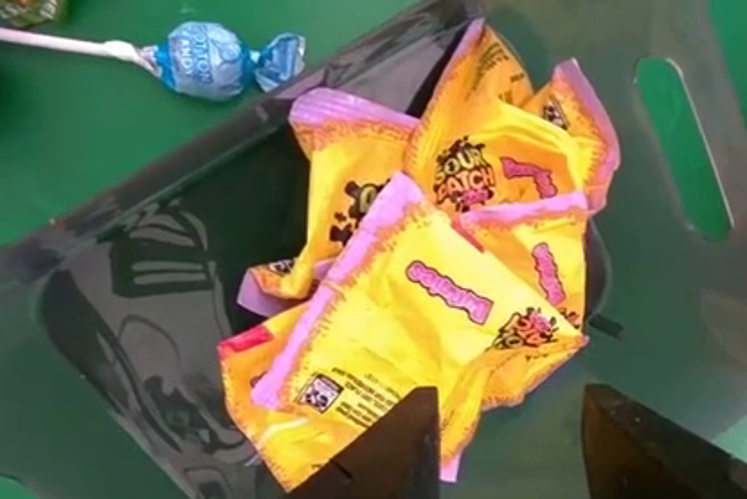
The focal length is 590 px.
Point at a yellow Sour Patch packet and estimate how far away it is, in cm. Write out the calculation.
Position in the image: (353, 134)
Edge pixels: (285, 298), (361, 98)
Span in the image = √((361 - 285)² + (298 - 98)²) = 214 px
Actual span ≈ 6.1 cm
Distance = focal length · actual span / span in the image = 590 · 6.1 / 214 = 16.8 cm
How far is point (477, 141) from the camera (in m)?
0.168
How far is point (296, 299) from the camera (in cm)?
16.8
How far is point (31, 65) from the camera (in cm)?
15.9
